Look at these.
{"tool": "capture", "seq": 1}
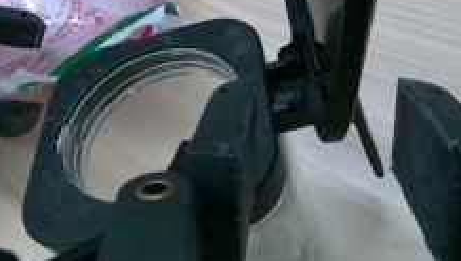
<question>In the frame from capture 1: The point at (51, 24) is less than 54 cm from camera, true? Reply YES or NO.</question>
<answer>YES</answer>
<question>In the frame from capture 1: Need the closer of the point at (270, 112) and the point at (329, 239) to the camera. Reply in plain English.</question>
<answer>Should be the point at (270, 112).</answer>
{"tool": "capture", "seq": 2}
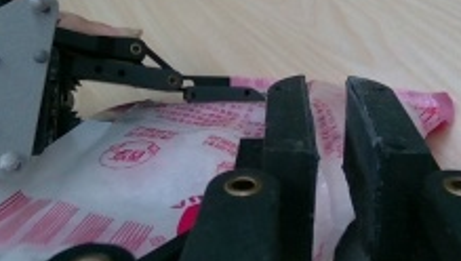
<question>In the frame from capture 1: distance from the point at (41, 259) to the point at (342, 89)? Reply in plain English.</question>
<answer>My estimate is 18.8 cm.</answer>
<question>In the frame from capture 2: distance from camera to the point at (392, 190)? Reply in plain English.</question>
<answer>I'd say 7.4 cm.</answer>
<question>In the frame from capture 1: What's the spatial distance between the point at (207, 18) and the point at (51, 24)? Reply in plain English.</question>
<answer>Somewhere around 9.0 cm.</answer>
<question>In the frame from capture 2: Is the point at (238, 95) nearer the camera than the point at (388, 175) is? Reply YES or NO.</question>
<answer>NO</answer>
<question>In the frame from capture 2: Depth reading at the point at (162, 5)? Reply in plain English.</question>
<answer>It's about 39.6 cm away.</answer>
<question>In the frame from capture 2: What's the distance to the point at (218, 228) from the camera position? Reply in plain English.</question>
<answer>The point at (218, 228) sits about 6.3 cm away.</answer>
